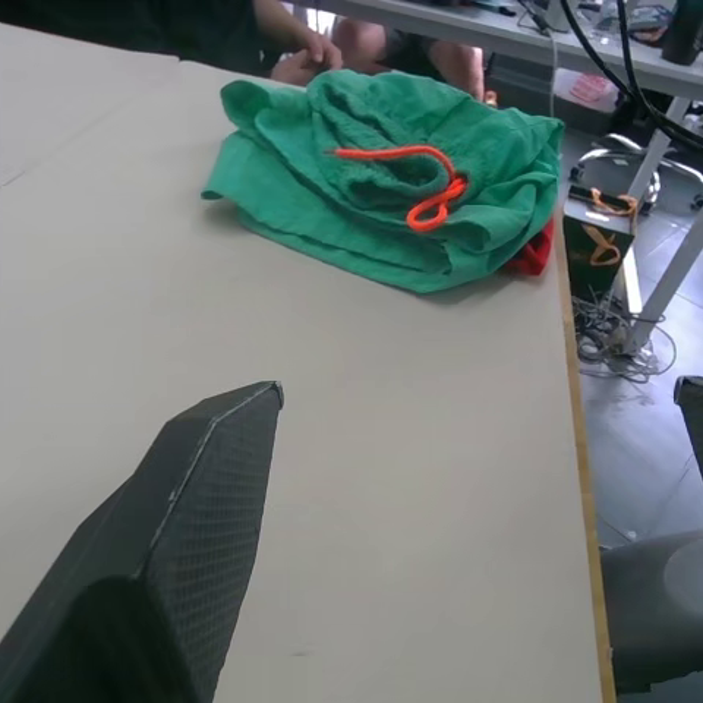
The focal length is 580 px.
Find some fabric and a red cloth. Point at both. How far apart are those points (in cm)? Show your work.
Fabric: pixel (320, 204), depth ≈ 39.8 cm
Red cloth: pixel (527, 262), depth ≈ 38.8 cm
Gap across the image ≈ 14.7 cm
Depth gap = 39.8 - 38.8 = 1.0 cm
Total distance = sqrt(gap across the image^2 + depth gap^2) = sqrt(14.7^2 + 1.0^2) = 14.7 cm
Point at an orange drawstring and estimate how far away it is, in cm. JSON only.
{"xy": [456, 186], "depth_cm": 38.7}
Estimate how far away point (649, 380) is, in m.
1.200
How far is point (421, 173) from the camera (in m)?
0.407
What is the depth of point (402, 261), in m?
0.368
